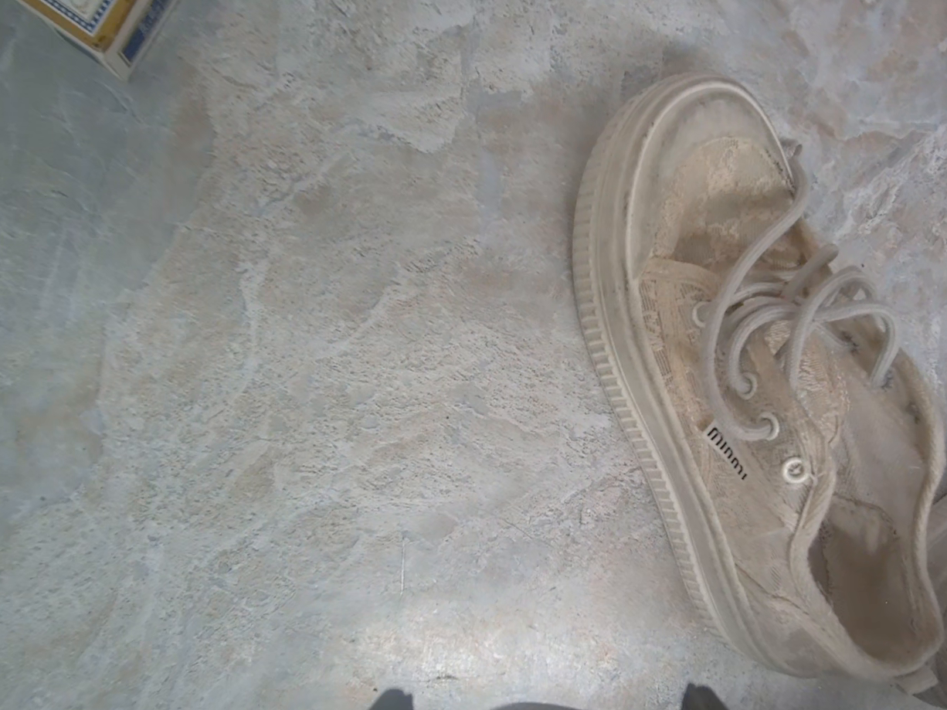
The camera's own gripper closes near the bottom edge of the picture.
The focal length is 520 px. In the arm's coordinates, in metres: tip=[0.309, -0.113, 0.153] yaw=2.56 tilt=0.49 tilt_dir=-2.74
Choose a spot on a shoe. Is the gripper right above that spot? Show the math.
Shoe: at (775, 409)
Where the gripper would land: (461, 511)
Error right in the image ≈ 0.094 m
Error up in the image ≈ 0.045 m
Image right, in the arm's axes = (cos(yaw), sin(yaw)) = (cos(2.56), sin(2.56)) = (-0.836, 0.549)
Image up, in the arm's axes = (-sin(yaw), cos(yaw)) = (-0.549, -0.836)
Move = error right * image right + error up * image up = 0.094 * (-0.836, 0.549) + 0.045 * (-0.549, -0.836) = (-0.103, 0.014) m
Target = tip + move = (0.309, -0.113) + (-0.103, 0.014) = (0.206, -0.099) m
Distance to move = sqrt((-0.103)^2 + 0.014^2) = 0.104 m
Lined up (within 0.02 m)? 0.104 >= 0.02, so no
